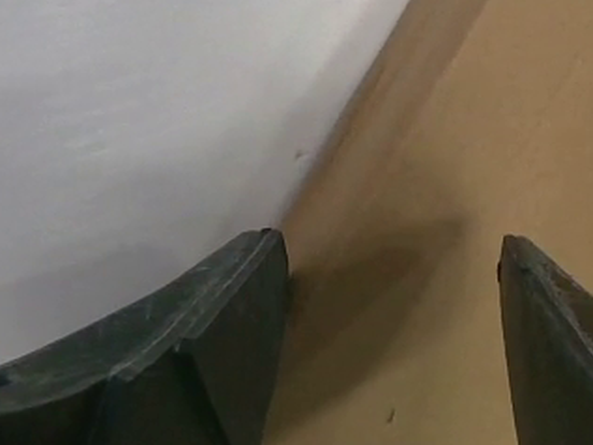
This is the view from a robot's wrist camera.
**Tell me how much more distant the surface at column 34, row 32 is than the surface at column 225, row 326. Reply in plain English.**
Along the optical axis, the surface at column 34, row 32 is offset behind the surface at column 225, row 326 by 4.0 centimetres.

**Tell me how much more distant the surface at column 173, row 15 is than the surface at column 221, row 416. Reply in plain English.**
Along the optical axis, the surface at column 173, row 15 is offset behind the surface at column 221, row 416 by 5.0 centimetres.

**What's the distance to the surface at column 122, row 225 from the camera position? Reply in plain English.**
The depth of the surface at column 122, row 225 is 16.3 centimetres.

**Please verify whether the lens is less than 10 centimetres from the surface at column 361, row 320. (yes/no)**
no

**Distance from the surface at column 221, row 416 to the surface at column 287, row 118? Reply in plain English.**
Between the surface at column 287, row 118 and the surface at column 221, row 416, the distance is 8.4 centimetres.

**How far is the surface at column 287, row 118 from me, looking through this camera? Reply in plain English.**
The scene depth at the surface at column 287, row 118 is 17.2 centimetres.

